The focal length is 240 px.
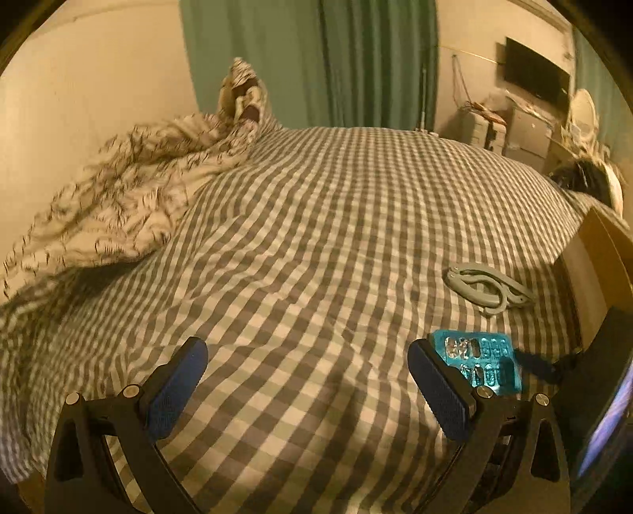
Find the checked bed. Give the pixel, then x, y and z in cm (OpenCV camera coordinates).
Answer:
[316,221], at (1.2, -5.9, 28.9)

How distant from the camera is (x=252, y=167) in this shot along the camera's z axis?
33.9cm

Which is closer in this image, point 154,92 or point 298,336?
point 298,336

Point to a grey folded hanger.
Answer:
(488,286)

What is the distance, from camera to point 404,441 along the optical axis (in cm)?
11.5

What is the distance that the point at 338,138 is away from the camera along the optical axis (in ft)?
1.591

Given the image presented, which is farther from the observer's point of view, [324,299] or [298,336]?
[324,299]

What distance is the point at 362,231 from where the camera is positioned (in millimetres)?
282

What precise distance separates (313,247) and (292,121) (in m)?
1.228

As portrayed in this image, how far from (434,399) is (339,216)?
0.810ft

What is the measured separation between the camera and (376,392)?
5.49 inches

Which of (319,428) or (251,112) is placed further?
(251,112)

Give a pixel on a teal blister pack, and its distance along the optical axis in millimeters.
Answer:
(480, 362), 168 millimeters

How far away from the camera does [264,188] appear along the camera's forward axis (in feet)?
0.965

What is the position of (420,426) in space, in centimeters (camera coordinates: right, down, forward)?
(7.9, 10.8, 13.1)

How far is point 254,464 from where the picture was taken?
0.264ft

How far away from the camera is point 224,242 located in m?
0.230

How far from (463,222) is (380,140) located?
0.956 feet

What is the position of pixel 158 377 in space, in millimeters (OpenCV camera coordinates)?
(-54, 39, 70)

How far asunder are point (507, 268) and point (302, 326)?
0.877 ft
